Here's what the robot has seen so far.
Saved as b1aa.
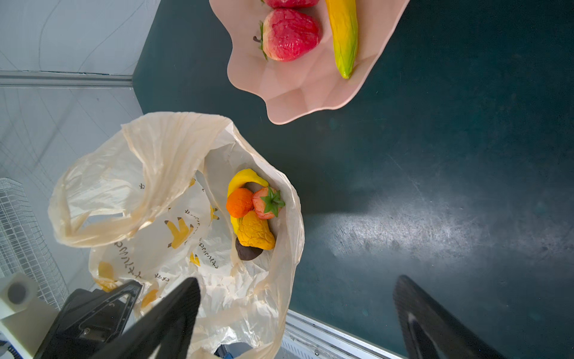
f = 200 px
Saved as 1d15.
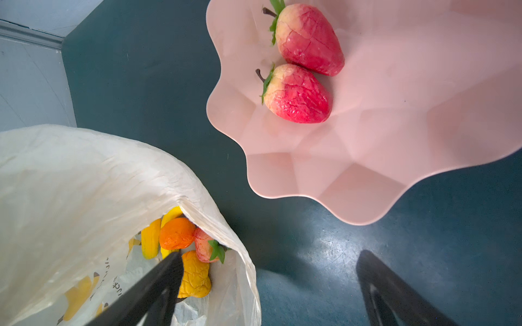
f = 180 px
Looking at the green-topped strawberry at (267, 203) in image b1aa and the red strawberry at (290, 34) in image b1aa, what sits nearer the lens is the red strawberry.
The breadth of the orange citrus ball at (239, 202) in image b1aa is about fifty-eight millimetres.
